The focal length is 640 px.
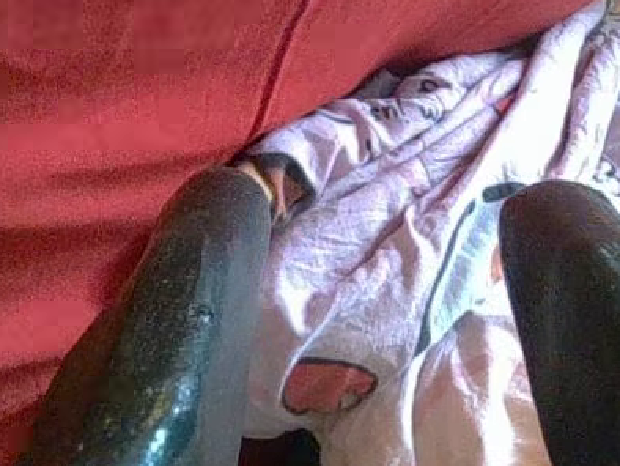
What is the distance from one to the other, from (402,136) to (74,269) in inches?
8.81

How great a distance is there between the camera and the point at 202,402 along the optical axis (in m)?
0.062

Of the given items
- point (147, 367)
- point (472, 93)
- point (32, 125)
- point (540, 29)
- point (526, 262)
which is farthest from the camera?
point (540, 29)

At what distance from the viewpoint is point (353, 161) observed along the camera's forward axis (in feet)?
1.283

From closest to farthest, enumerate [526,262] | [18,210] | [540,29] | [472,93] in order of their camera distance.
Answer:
[526,262] → [18,210] → [472,93] → [540,29]

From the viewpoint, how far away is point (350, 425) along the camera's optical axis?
0.392 m

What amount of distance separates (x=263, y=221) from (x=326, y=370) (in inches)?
11.06

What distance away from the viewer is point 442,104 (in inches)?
17.02

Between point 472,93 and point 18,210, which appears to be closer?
point 18,210

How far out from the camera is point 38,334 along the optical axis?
0.949 ft

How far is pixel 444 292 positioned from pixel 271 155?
13.4 cm

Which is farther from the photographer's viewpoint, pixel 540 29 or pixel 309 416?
pixel 540 29

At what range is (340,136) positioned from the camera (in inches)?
15.32

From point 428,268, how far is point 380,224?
0.039 m

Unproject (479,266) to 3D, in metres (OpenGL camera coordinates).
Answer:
(0.106, -0.021, -0.397)

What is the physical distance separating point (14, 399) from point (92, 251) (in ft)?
0.342

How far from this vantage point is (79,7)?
14.2cm

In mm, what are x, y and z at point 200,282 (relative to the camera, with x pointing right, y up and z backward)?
(-12, -5, -69)

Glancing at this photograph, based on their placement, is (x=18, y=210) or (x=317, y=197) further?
(x=317, y=197)

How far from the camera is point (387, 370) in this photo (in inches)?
14.79

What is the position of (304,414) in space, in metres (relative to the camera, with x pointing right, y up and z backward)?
(-0.003, -0.108, -0.390)

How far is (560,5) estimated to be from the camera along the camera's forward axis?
0.522m

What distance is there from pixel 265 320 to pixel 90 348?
29.0cm
